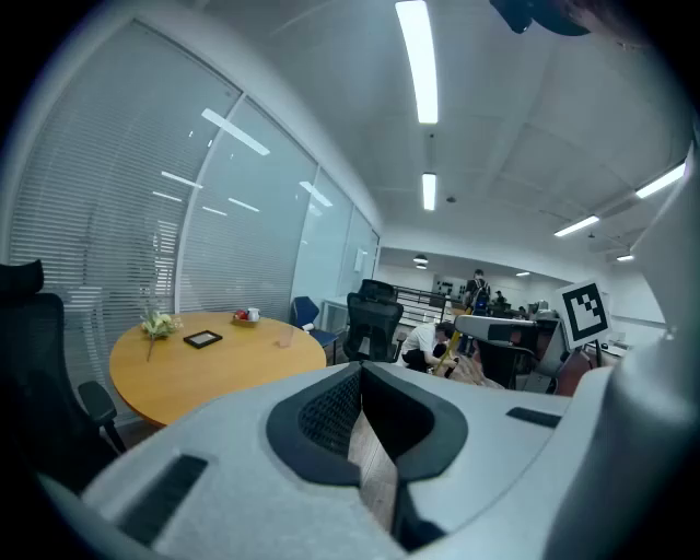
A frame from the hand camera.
Q1. Estimate how far the spot at (343, 281) lies from the spot at (318, 230) in the physical scene. Report lengths in centimetres. Answer in a sentence.
A1. In the real scene, the spot at (318, 230) and the spot at (343, 281) are separated by 118 cm, point to point.

Q2. For the spot at (406, 230) and the spot at (343, 281), whose distance to the camera is larger? Answer in a sentence.
A2. Out of the spot at (406, 230) and the spot at (343, 281), the one further from the camera is the spot at (406, 230).

Q3. Estimate the distance between the camera and the spot at (318, 230). Report lengths in centimetres. Answer in a sentence.
A3. Measured from the camera, the spot at (318, 230) is 201 cm away.

